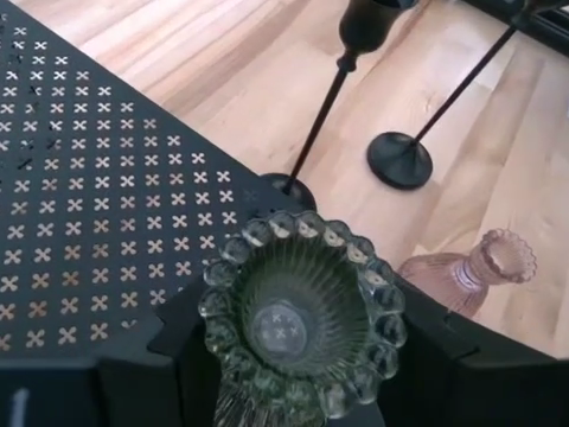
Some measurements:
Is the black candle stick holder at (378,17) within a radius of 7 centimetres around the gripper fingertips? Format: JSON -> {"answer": false}
